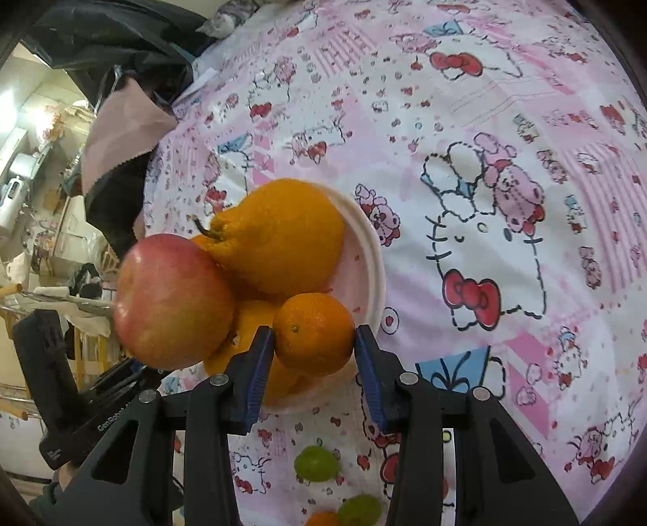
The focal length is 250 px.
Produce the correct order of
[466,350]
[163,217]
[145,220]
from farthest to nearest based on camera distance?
[145,220]
[163,217]
[466,350]

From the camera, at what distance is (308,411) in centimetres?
18.0

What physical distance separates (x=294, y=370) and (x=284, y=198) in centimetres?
9.9

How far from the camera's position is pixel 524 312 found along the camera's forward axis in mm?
111

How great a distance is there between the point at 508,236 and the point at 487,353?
76 mm

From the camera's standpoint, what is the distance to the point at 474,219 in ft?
0.465

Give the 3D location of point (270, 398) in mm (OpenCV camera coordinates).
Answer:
(-31, 93, 160)

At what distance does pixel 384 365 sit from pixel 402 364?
0.079 metres

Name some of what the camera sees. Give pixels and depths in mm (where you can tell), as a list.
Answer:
- small mandarin [314, 331]: 113 mm
- red apple [170, 299]: 107 mm
- white plate [370, 259]: 163 mm
- small orange fruit [321, 518]

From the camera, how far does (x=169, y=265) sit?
11.1 cm

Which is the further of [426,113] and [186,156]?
[186,156]

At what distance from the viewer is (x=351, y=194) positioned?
0.633 ft

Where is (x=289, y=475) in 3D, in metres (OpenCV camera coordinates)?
(-0.022, 0.189, 0.170)

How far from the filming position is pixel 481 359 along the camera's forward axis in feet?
0.403

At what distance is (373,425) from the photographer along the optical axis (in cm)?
15.0

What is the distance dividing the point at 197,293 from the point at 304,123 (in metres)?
0.223

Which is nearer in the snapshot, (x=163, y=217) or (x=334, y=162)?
(x=334, y=162)

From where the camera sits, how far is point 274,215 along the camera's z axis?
139mm
